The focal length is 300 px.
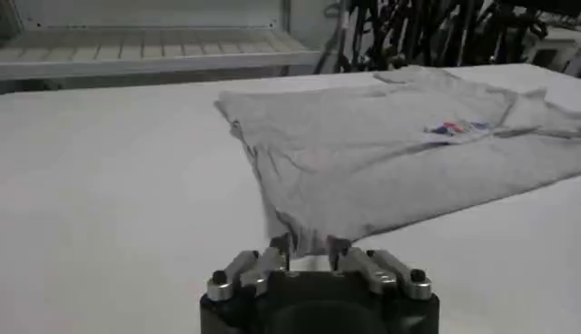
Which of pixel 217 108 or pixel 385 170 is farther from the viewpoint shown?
pixel 217 108

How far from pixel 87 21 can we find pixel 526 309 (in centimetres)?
130.2

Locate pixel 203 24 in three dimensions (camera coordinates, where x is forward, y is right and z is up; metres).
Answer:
(1.122, -0.323, 0.540)

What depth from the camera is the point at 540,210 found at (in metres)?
0.301

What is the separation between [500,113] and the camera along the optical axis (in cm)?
48.7

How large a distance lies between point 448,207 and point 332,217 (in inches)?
4.72

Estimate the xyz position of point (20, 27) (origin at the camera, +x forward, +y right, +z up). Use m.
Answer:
(0.939, -0.846, 0.442)

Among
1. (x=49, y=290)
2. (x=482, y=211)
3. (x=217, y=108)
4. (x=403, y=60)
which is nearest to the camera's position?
(x=49, y=290)

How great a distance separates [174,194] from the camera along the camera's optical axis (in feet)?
0.972

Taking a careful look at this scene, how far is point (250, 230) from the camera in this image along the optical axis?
26.3 cm

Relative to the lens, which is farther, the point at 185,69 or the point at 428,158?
the point at 185,69

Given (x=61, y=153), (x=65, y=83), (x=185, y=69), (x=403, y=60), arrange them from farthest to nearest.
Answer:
(x=403, y=60), (x=65, y=83), (x=185, y=69), (x=61, y=153)

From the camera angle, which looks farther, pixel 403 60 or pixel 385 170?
pixel 403 60

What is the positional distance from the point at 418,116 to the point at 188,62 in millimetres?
663

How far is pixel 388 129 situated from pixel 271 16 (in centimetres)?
96.0

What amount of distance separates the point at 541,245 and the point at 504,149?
17.1cm

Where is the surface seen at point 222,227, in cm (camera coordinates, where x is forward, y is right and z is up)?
(26.5, -5.9, -5.3)

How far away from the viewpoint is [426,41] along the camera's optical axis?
139.4cm

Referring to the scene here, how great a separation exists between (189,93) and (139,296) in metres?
0.353

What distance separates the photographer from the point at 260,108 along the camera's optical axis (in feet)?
1.460

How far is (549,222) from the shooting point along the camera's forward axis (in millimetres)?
287

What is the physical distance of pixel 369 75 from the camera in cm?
62.6

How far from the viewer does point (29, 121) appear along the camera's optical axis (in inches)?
15.61
